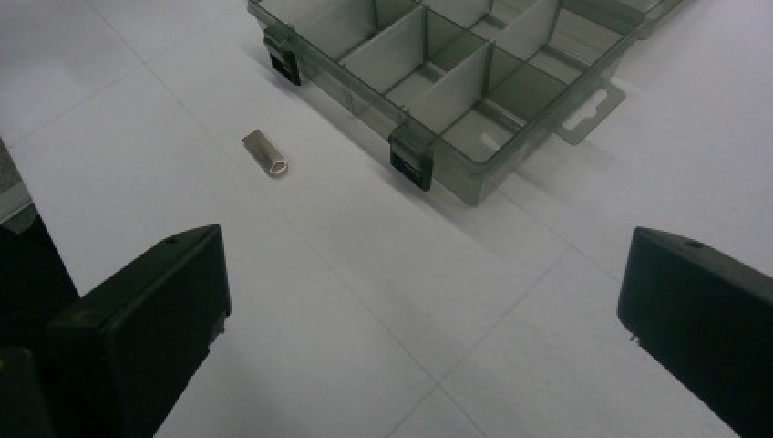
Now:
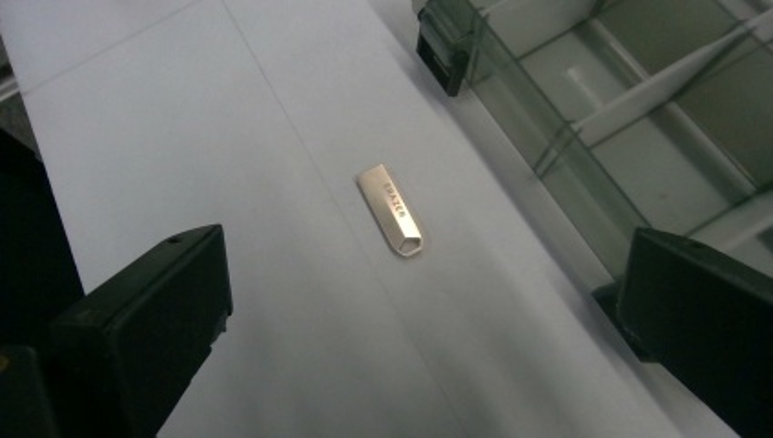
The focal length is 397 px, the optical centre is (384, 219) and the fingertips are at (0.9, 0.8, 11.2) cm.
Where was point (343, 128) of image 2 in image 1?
[232, 117]
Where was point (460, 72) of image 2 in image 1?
[293, 65]
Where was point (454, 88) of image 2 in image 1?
[296, 78]
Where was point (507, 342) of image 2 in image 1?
[346, 205]
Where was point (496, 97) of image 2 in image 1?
[325, 81]
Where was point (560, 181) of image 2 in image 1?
[368, 114]
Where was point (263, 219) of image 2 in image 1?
[184, 179]
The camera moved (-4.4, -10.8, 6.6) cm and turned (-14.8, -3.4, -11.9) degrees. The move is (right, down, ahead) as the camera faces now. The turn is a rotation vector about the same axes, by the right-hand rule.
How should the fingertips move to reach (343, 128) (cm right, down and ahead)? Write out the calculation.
In image 1: (232, 117)
Lens distortion: small
Corrected for the turn = (232, 117) rotated by (14.8, 3.4, 11.9) degrees = (280, -30)
Disparity in y = -30 − 128 = -158 px
Pixels from centre = -30 − 219 = -249 px
Depth = (focal length × move down − pixels from centre × move ahead) / disparity = (397 × (-10.8) − (-249) × 6.6) / (-158) = (-4287.6 − (-1643.4)) / (-158) = -2644.2 / (-158) = 16.7 cm
Right of the camera = (x − centre x) × depth / focal length = (343 − 384) × 16.7 / 397 = -1.7 cm
Down from the camera = (y − centre y) × depth / focal length = (128 − 219) × 16.7 / 397 = -3.8 cm
From the fingertips = (right, down, depth) − fingertips = (-1.7, -3.8, 16.7) − (0.9, 0.8, 11.2) = (-2.6, -4.6, 5.5) cm
Would closing now pinch that exact spot? no
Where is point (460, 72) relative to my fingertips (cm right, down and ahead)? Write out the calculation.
In image 1: (293, 65)
Lens distortion: small
Corrected for the turn = (293, 65) rotated by (14.8, 3.4, 11.9) degrees = (355, -83)
Disparity in y = -83 − 72 = -155 px
Pixels from centre = -83 − 219 = -302 px
Depth = (focal length × move down − pixels from centre × move ahead) / disparity = (397 × (-10.8) − (-302) × 6.6) / (-155) = (-4287.6 − (-1993.2)) / (-155) = -2294.4 / (-155) = 14.8 cm
Right of the camera = (x − centre x) × depth / focal length = (460 − 384) × 14.8 / 397 = 2.8 cm
Down from the camera = (y − centre y) × depth / focal length = (72 − 219) × 14.8 / 397 = -5.5 cm
From the fingertips = (right, down, depth) − fingertips = (2.8, -5.5, 14.8) − (0.9, 0.8, 11.2) = (1.9, -6.3, 3.6) cm
Would closing now pinch that exact spot? no
